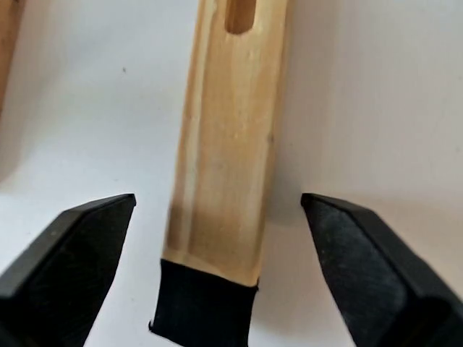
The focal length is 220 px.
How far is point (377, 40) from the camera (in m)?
0.092
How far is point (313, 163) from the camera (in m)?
0.096
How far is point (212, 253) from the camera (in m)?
0.087
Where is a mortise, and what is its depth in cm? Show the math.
Position in the image: (236, 25)
Edges: (225, 15), (254, 18)
Apparent span = sqrt((254 - 225)^2 + (18 - 15)^2) = 29 px
Real span ≈ 1.1 cm
Depth = focal length * real span / apparent span = 220 * 1.1 / 29 = 8.3 cm
